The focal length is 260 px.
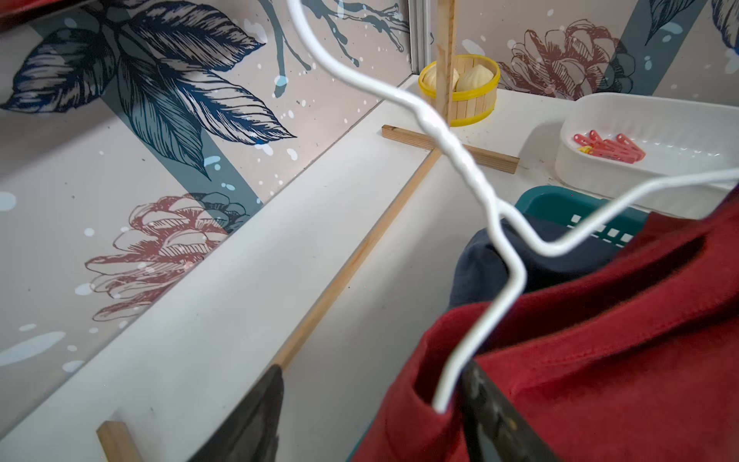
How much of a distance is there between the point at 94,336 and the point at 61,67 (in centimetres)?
36.0

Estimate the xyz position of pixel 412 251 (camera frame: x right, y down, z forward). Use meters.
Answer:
(0.066, 0.035, 0.384)

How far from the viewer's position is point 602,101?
41.7cm

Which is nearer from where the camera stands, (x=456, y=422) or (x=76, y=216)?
(x=456, y=422)

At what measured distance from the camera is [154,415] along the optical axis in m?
0.318

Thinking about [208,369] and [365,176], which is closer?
[208,369]

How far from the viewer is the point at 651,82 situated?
0.490m

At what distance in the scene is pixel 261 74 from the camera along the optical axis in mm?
474

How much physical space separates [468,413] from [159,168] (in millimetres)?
501

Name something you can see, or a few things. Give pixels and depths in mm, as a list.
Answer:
- white tray [659, 116]: 393 mm

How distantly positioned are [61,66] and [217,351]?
0.369 metres

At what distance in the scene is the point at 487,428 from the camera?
0.069 meters

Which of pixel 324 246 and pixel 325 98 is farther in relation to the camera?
pixel 325 98

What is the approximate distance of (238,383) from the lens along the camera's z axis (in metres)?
0.321

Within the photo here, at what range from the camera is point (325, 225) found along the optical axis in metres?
0.449

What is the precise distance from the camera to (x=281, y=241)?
0.446 m

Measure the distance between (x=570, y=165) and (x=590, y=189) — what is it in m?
0.045

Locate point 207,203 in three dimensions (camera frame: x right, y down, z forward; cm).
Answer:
(-29.3, -3.9, 47.3)
